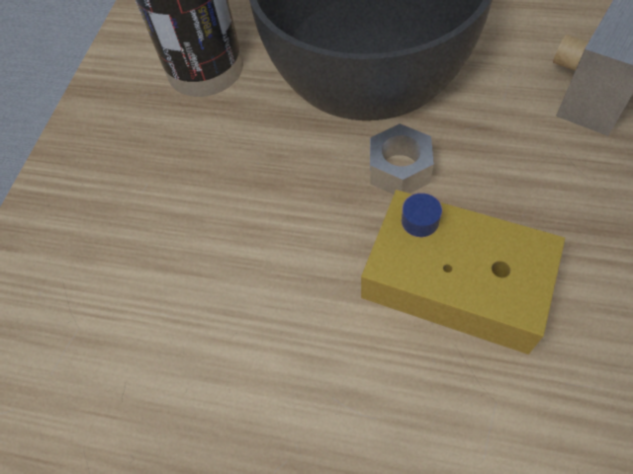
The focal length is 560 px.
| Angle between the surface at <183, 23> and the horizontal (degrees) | 90 |
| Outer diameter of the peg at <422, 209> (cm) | 2.1 |
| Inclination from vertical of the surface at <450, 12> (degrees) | 22 |
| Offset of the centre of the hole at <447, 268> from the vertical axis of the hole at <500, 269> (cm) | 2.8 |
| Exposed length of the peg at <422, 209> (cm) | 1.2 |
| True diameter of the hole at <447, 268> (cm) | 0.5 |
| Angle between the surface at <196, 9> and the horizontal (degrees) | 90 |
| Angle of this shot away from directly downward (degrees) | 30 |
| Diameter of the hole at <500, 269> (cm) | 1.0 |
